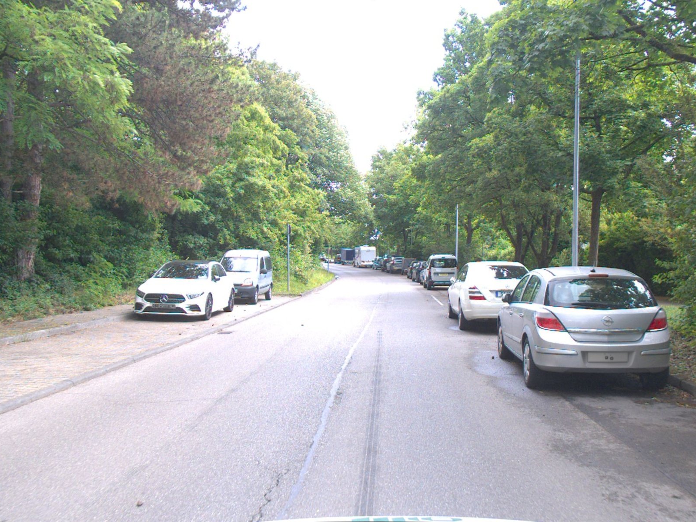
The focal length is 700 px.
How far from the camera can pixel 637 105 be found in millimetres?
17965

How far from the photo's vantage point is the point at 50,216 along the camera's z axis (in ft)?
65.8

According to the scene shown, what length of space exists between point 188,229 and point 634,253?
20.0 metres

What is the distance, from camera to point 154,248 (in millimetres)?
27161

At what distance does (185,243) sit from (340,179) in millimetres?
37369

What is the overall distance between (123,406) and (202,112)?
11.2 meters

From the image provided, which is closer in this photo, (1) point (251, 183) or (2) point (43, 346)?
(2) point (43, 346)

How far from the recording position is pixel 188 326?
16.0m

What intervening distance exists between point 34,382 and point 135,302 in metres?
12.9

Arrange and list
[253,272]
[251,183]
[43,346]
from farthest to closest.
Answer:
[251,183] > [253,272] > [43,346]

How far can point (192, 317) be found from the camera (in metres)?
18.0

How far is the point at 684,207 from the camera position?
10.4 metres

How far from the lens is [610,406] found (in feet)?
24.3

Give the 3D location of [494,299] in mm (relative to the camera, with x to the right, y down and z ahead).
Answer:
(3141, 784, 14974)

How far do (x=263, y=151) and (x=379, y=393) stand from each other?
3226 cm

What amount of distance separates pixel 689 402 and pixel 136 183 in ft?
50.2

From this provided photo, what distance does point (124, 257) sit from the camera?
2402cm

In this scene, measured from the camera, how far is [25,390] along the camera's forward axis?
8108 millimetres

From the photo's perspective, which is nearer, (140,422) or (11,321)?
(140,422)

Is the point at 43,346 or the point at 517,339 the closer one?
the point at 517,339

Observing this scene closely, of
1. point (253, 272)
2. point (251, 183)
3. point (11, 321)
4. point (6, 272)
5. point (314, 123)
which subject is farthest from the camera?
point (314, 123)

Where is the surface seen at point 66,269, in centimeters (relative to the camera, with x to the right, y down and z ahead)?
(-820, 23, 2078)

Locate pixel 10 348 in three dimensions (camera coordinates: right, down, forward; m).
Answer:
(-5.47, 1.35, 11.57)
